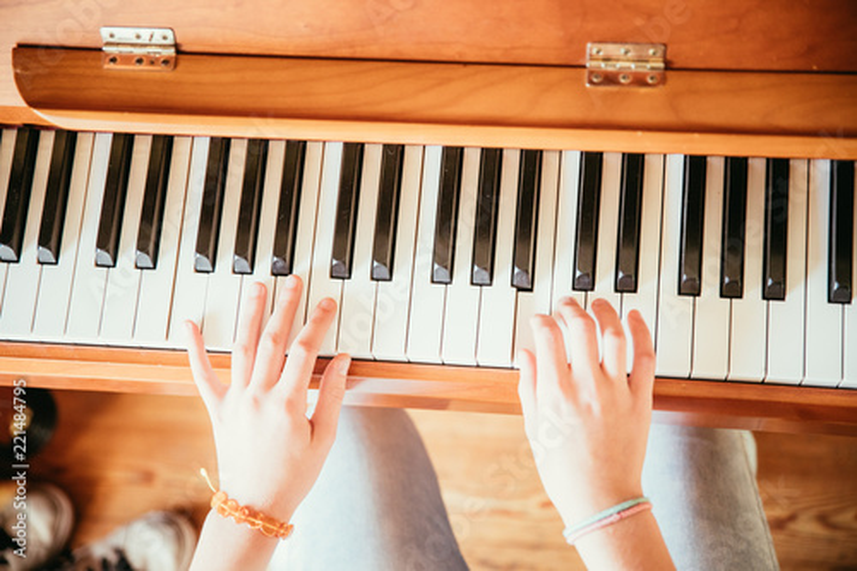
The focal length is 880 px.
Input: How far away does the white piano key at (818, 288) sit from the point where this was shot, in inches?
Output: 22.2
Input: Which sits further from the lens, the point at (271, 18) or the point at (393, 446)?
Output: point at (393, 446)
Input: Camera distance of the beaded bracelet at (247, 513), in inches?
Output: 21.7
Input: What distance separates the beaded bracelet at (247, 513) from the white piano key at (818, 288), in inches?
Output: 15.4
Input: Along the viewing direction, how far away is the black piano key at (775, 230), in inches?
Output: 22.4
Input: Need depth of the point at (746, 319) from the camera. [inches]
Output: 22.2
